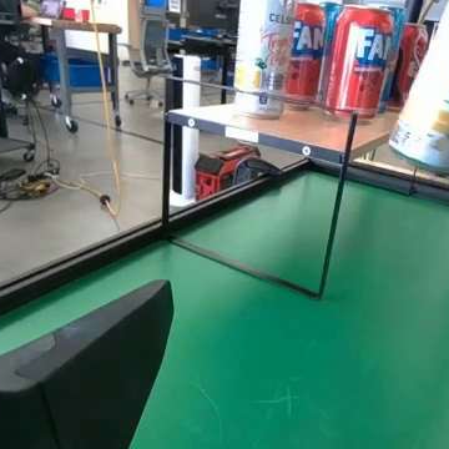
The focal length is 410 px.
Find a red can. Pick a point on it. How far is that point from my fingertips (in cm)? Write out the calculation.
Where the fingertips would meet: at (320, 299), depth ≈ 11.0 cm
Red can: at (363, 29), depth ≈ 42.6 cm
Forward = object depth - fingertip depth = 42.6 - 11.0 = 31.6 cm
Right of the fingertips ≈ 7.5 cm
Down from the fingertips ≈ -23.0 cm
Distance = sqrt(forward^2 + right^2 + down^2) = sqrt(31.6^2 + 7.5^2 + (-23.0)^2) = 39.8 cm
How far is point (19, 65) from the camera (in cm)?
329.4
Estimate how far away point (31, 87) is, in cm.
344.2
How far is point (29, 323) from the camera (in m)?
0.32
